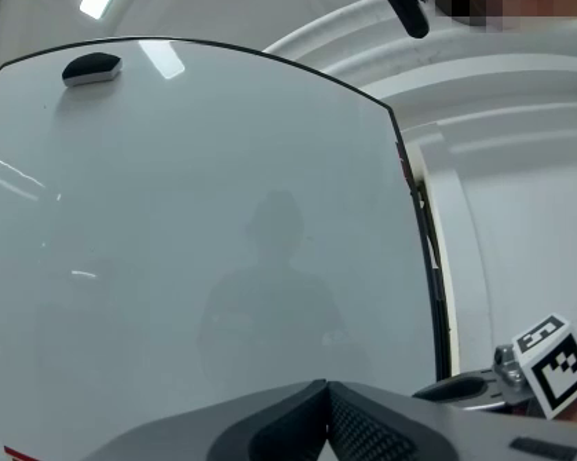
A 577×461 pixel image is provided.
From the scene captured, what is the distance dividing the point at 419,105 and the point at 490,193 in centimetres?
52.9

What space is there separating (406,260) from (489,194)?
0.571 m

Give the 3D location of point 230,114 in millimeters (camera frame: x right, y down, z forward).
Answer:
(-102, -200, 352)

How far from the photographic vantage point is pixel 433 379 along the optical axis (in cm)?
25.9

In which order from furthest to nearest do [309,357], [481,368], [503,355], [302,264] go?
[481,368] > [302,264] > [309,357] > [503,355]

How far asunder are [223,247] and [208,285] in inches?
2.01

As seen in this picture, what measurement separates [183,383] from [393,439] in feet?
0.759

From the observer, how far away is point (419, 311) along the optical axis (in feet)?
1.014

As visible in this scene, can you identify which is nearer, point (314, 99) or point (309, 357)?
point (309, 357)

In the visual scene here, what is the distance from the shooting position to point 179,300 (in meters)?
0.220

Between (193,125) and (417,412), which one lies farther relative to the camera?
(193,125)

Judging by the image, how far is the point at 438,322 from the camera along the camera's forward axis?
0.306m

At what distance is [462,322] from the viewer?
44.8 centimetres

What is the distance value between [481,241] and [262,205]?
0.711 metres

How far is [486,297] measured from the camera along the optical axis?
0.430m

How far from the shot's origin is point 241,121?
353 millimetres

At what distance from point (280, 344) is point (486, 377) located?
0.828 ft

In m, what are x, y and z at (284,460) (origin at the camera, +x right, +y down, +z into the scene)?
(-0.006, 0.084, 0.049)

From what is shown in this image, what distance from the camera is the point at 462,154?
669mm

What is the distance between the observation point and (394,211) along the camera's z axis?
387mm

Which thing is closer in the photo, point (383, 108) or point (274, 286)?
point (274, 286)

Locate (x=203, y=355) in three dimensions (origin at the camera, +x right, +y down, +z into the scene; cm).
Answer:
(-10.1, 13.4, 20.1)

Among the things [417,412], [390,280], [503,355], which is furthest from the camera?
[390,280]
